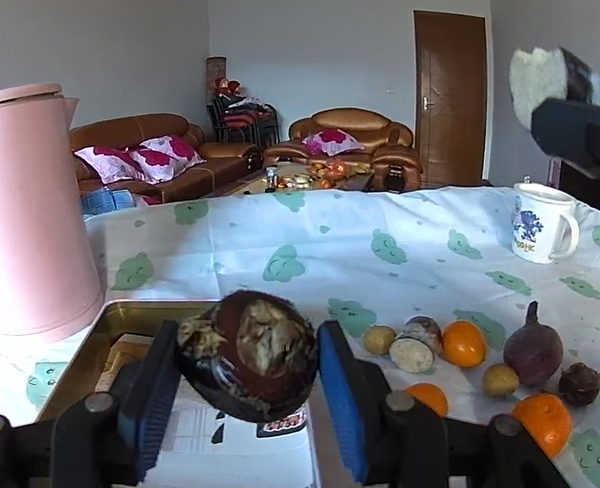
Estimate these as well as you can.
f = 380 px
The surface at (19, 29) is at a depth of 5.8 feet.
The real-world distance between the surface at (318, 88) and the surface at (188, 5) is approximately 6.3 feet.
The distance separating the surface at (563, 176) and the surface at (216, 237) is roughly 7.0 feet.
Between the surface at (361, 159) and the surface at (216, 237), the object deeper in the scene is the surface at (361, 159).
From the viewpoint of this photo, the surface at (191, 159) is 10.1 feet away.
